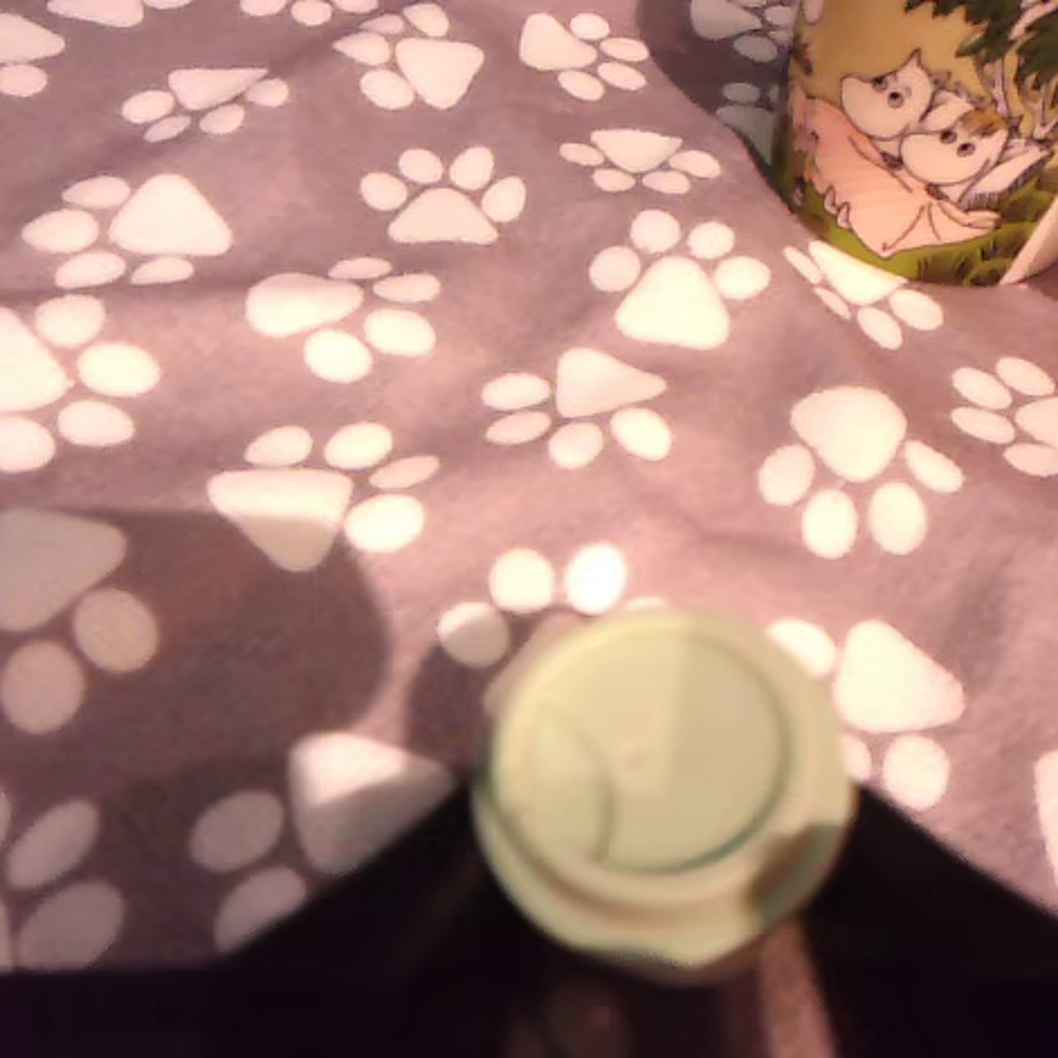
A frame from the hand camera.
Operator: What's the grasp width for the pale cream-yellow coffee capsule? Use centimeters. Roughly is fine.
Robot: 3 centimetres
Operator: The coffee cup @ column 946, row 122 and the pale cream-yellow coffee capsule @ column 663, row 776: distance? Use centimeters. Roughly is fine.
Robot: 14 centimetres
